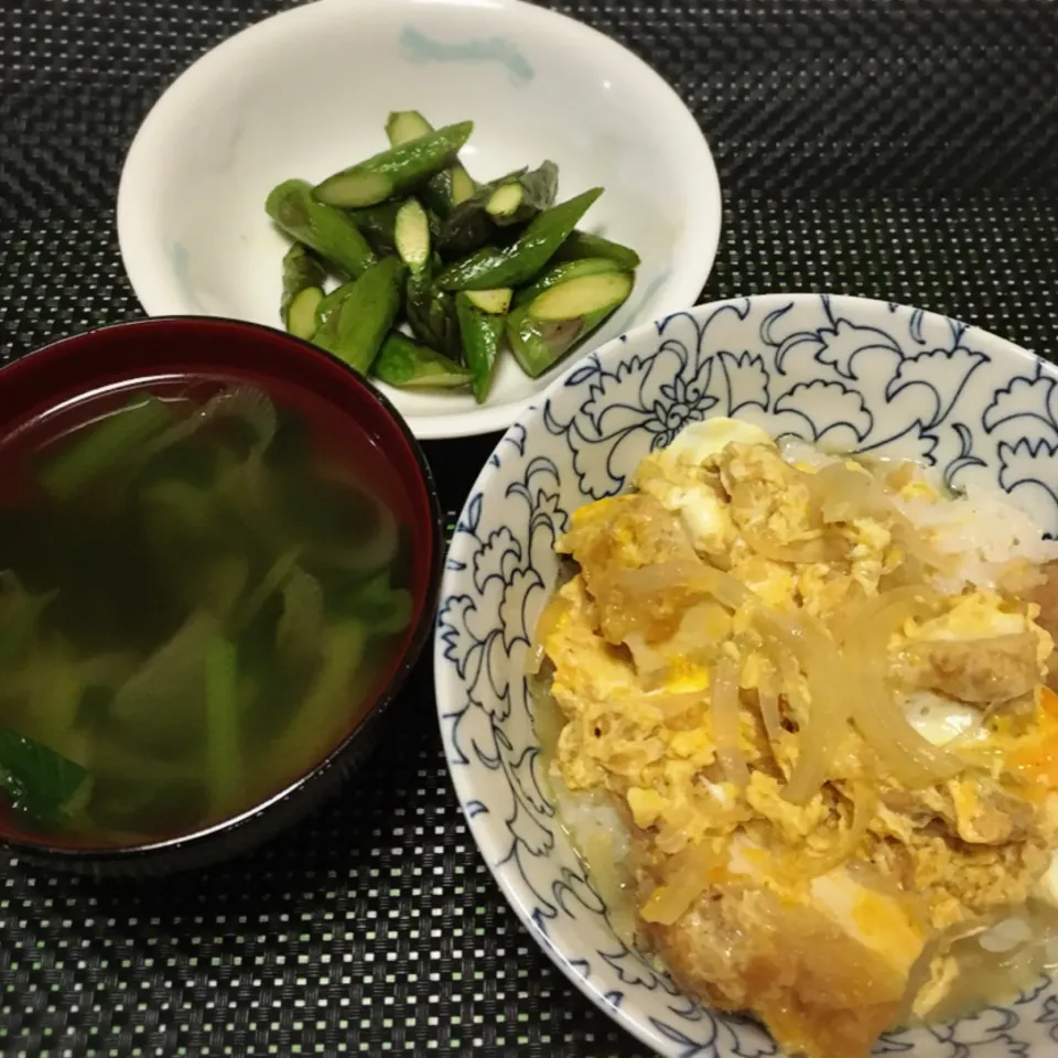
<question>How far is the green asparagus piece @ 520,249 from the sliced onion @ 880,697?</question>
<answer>16.9 cm</answer>
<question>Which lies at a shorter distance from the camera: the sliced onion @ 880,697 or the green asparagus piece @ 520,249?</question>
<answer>The sliced onion</answer>
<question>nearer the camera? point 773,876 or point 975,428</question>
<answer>Point 773,876</answer>
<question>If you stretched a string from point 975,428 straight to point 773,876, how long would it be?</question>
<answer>11.9 cm</answer>
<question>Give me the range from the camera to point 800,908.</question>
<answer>30.0 cm</answer>
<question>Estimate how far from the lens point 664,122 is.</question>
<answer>42.9 cm</answer>
